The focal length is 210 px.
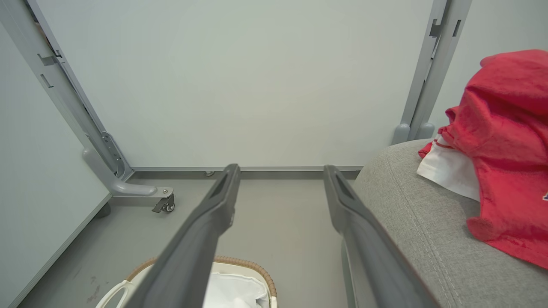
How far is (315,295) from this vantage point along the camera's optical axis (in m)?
0.477

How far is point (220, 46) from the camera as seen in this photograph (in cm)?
53.1

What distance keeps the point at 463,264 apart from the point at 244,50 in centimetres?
56.3

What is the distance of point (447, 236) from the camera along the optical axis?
21.8 cm

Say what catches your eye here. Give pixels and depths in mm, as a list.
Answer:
- clothing (501,140): 186 mm
- seat (411,222): 252 mm

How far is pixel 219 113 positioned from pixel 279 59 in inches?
9.39

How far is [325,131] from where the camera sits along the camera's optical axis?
648mm

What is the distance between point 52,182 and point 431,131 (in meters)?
1.041

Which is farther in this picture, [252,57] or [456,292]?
[252,57]

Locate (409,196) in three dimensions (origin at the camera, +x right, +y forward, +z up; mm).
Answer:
(181, 277, -56)

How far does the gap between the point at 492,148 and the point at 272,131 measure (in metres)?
0.521

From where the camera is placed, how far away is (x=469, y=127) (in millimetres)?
204

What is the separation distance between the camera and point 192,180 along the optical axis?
0.844m

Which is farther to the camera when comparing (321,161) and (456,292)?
(321,161)

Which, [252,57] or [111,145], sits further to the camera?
[111,145]

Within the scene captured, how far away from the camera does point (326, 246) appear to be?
22.46 inches

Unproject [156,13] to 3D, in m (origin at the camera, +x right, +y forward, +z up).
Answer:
(-0.283, 0.493, 0.342)

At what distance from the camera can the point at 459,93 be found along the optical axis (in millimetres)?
539
